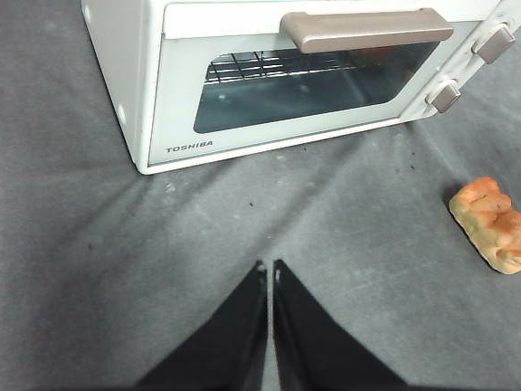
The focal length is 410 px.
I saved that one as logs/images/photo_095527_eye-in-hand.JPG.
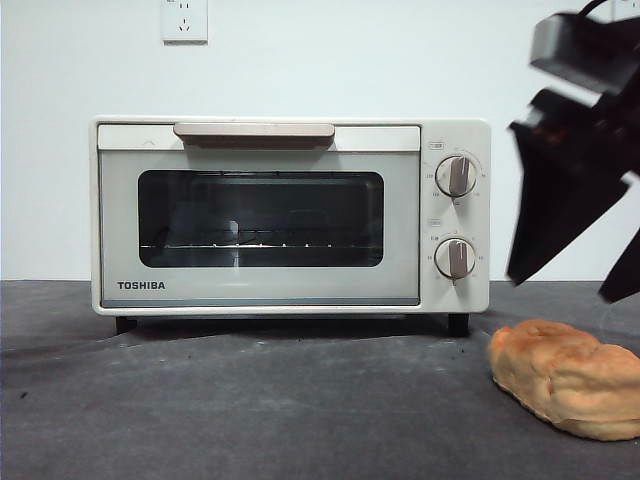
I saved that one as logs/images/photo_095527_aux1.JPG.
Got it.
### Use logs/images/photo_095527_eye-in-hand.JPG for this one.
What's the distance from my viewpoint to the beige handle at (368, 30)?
26.9 centimetres

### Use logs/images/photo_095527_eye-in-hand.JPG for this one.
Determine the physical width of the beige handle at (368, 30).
2.6 centimetres

